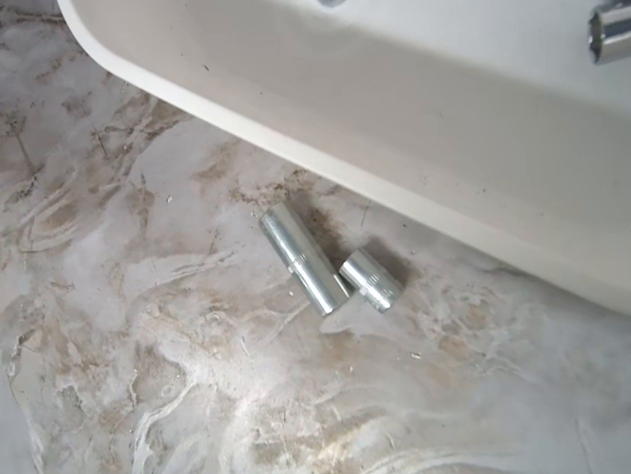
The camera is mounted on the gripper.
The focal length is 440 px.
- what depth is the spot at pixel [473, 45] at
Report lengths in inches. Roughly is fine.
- 7 in.
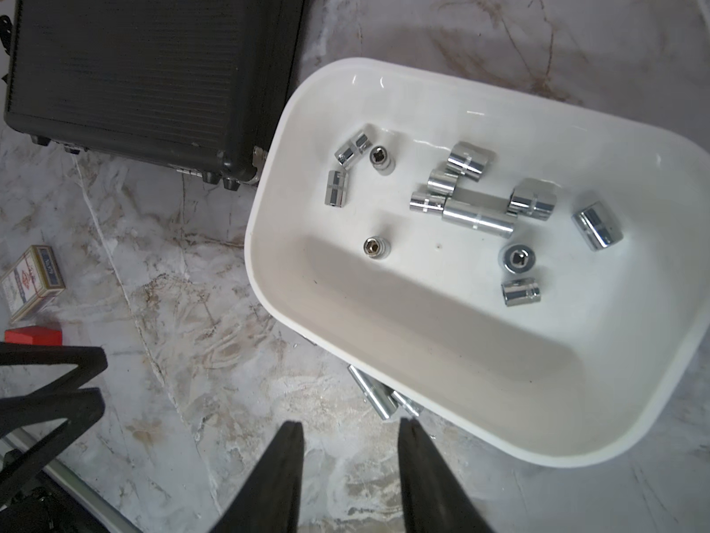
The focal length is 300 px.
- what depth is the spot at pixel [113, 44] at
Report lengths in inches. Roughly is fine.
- 10 in.
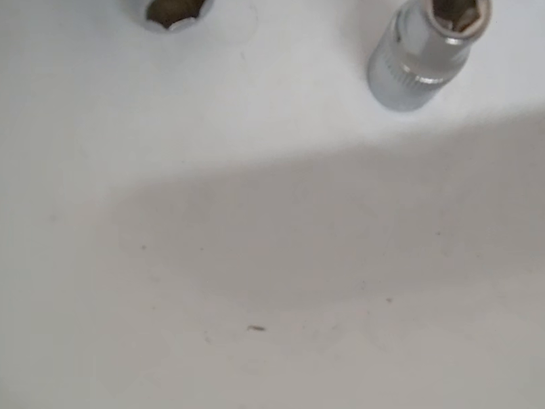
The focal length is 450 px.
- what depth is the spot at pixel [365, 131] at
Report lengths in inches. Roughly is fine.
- 4 in.
